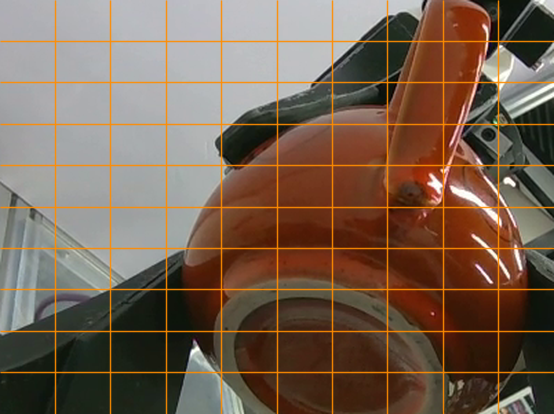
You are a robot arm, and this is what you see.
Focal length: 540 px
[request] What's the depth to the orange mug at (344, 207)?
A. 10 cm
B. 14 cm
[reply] A
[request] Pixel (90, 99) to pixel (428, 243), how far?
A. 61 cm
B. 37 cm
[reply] A
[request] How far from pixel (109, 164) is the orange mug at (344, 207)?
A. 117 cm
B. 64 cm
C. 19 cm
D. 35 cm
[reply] B
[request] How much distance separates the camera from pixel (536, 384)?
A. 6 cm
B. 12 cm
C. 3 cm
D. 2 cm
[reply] B
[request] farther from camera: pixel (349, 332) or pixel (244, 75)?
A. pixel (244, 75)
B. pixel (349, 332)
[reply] A
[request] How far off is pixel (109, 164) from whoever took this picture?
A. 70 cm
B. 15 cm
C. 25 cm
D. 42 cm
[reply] A
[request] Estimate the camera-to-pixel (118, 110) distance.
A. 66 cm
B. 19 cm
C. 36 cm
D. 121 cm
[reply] A
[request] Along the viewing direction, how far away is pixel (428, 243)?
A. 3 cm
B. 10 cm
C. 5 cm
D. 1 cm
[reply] B
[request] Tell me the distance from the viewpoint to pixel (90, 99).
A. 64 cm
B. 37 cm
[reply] A
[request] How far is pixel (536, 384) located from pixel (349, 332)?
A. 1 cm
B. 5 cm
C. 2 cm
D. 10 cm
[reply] B
